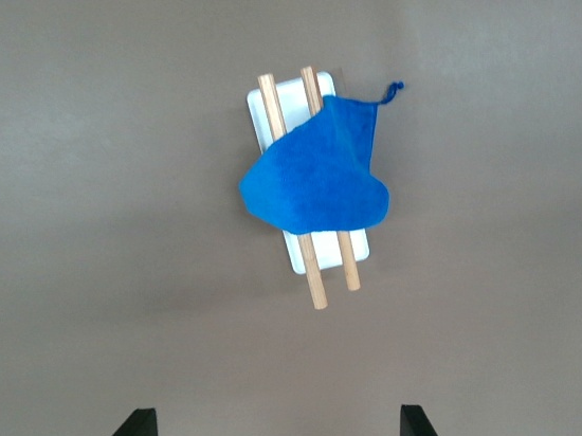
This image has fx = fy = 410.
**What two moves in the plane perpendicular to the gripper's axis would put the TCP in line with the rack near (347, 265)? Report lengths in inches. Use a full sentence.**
The alignment correction needed for the rack near (347, 265) in gripper coordinates is 2.2 in right and 1.1 in up.

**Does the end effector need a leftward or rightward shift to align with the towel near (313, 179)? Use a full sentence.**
To bring the tool in line with the towel near (313, 179), nudge it right.

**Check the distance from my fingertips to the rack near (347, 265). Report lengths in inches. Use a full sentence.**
The straight-line distance between the gripper tips and the rack near (347, 265) is 12.2 in.

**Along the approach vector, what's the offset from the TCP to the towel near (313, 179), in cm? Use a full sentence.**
Looking down the gripper's axis, the fingertips are behind the towel near (313, 179) by 24.6 cm.

